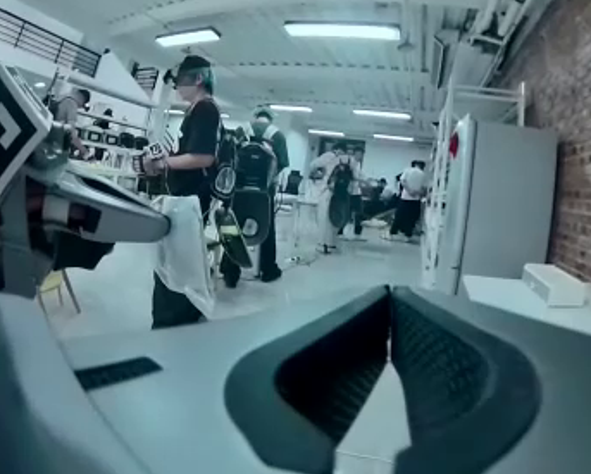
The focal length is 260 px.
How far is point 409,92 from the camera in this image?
11.559 ft

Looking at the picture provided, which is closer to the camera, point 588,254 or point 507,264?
point 588,254

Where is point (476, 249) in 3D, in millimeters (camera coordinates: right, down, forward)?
(911, 114, 1157)

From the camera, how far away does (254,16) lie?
2617mm

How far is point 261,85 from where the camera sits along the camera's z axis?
4648 mm

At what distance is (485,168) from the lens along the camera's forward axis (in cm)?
105.1

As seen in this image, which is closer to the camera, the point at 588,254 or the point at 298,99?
the point at 588,254

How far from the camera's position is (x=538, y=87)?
3.515 ft

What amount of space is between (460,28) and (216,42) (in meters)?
3.653

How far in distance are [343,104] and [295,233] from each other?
2.404 metres

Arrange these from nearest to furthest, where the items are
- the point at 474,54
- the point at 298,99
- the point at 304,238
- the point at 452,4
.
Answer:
1. the point at 452,4
2. the point at 474,54
3. the point at 304,238
4. the point at 298,99

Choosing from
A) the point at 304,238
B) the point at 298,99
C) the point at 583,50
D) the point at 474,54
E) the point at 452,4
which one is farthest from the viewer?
the point at 298,99

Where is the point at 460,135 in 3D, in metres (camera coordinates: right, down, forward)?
(0.913, -0.547, 1.176)

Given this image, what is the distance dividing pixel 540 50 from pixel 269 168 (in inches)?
93.46

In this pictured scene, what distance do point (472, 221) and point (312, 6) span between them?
2.753 metres

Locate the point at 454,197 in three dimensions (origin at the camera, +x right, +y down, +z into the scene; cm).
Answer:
(90.3, -19.4, 131.0)

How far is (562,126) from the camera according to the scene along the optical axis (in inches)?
33.46

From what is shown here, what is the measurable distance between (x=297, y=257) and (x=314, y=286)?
2.584ft

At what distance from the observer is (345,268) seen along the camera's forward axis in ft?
10.734

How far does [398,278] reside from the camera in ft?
9.649

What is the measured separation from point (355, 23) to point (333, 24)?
22.9 cm

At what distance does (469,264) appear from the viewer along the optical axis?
118.8cm

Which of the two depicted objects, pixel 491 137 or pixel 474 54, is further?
pixel 474 54
